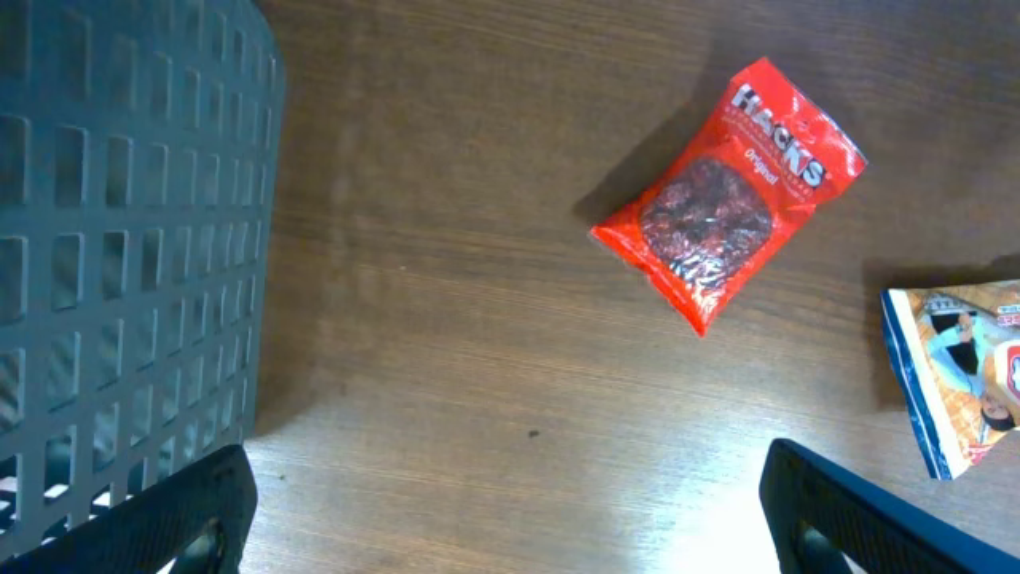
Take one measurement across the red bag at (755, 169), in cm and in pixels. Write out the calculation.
True span ~ 15.9 cm
Edges: (651, 281), (814, 107)
Span in the image = sqrt((814 - 651)**2 + (281 - 107)**2) = 238 px
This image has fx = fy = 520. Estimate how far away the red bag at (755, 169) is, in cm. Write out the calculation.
Distance from the camera = focal length * true span / span in the image = 520 * 15.9 / 238 = 34.7 cm
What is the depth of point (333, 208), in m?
0.387
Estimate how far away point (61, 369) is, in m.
0.189
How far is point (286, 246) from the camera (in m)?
0.391
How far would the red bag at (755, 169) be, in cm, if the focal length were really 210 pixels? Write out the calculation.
Distance from the camera = focal length * true span / span in the image = 210 * 15.9 / 238 = 14.0 cm
